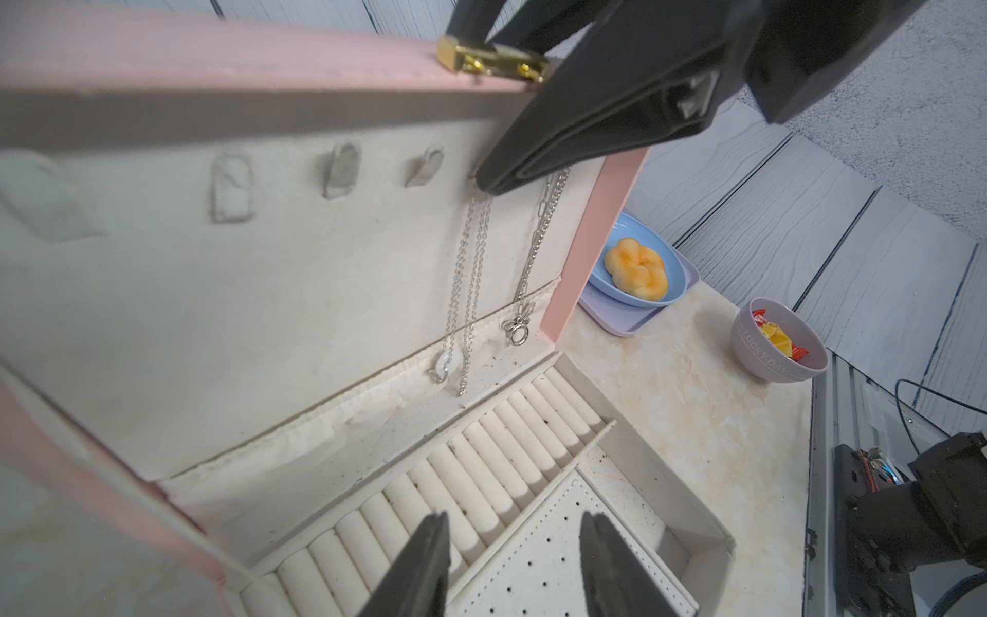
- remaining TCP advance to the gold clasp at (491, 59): 6.4 centimetres
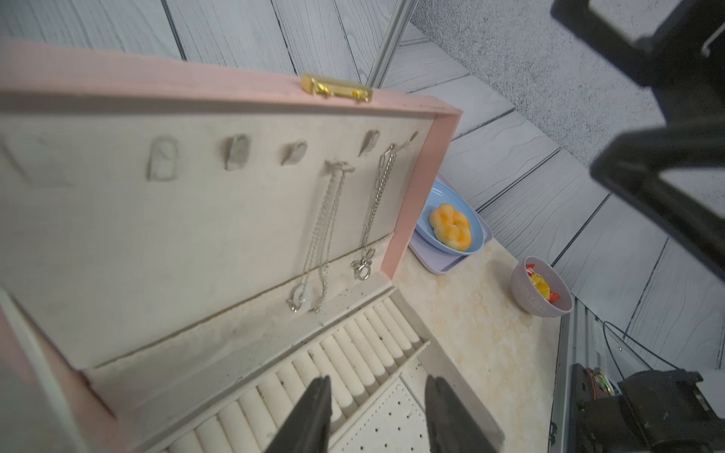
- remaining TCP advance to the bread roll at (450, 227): 36.3 centimetres
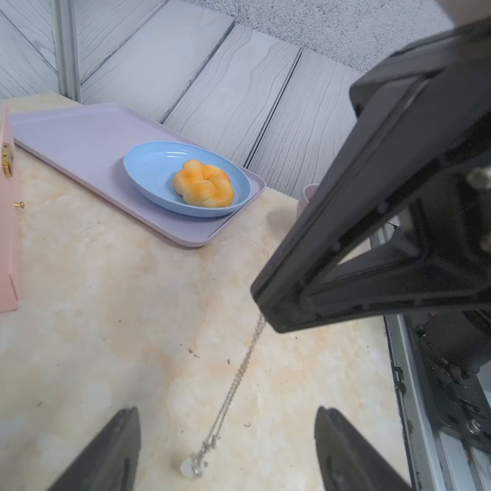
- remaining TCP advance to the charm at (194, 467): 4.3 centimetres
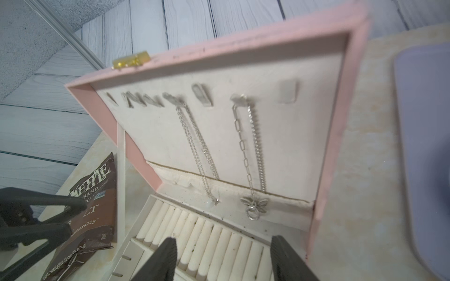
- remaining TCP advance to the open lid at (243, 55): 2.8 centimetres
